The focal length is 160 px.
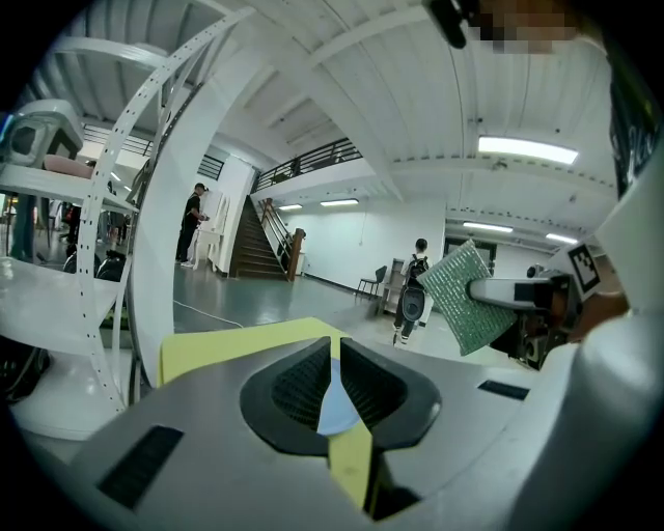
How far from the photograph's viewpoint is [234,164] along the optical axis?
3.017 m

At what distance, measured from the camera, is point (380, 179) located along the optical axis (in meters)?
2.769

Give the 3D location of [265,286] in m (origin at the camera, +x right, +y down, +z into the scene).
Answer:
(-1.242, 0.425, 2.647)

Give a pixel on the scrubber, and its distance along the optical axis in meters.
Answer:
(451, 292), 0.164 meters

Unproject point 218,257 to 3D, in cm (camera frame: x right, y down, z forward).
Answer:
(-225.1, -10.2, 263.5)

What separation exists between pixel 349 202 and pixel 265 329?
3820 mm

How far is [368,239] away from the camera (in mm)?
3898

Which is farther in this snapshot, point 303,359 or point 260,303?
point 260,303

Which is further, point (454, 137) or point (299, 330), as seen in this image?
point (454, 137)

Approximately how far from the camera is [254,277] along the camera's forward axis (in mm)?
2993

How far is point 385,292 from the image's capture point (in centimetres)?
344.4

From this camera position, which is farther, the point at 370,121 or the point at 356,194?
the point at 356,194

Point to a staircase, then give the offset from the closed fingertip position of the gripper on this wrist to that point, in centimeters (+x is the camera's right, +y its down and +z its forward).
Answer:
[254, 244], offset (-200.2, -52.2, 354.1)

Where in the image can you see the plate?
(335,409)

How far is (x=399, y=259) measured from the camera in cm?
344.7

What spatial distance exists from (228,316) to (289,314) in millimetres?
715

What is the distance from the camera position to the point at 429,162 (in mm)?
2021

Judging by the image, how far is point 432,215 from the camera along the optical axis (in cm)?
316.4

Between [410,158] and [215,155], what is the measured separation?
6246 millimetres

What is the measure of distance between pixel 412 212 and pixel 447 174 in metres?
1.247
